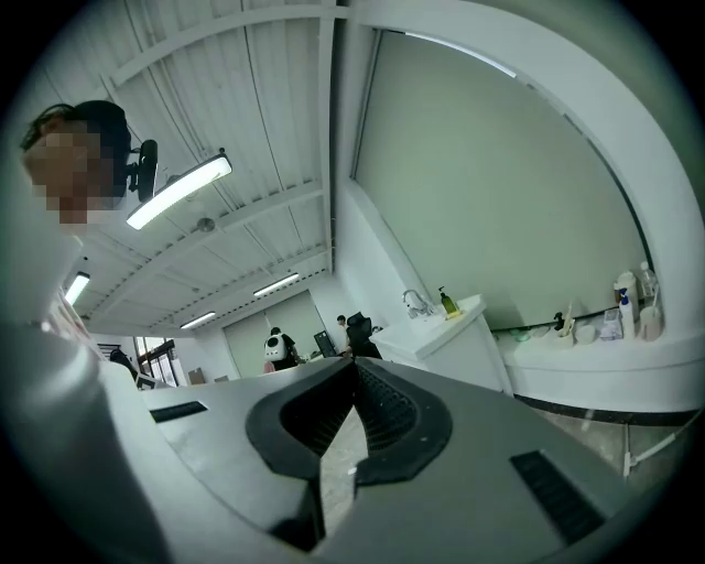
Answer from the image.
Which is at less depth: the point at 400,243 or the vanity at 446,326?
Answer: The nearer one is the vanity at 446,326.
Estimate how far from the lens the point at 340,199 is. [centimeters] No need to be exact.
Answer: Approximately 219cm.
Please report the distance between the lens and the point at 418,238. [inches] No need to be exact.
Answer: Around 54in.
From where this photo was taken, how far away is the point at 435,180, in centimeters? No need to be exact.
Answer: The depth is 94cm.
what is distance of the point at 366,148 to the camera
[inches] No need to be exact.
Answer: It's 55in away.
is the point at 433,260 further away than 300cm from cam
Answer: No
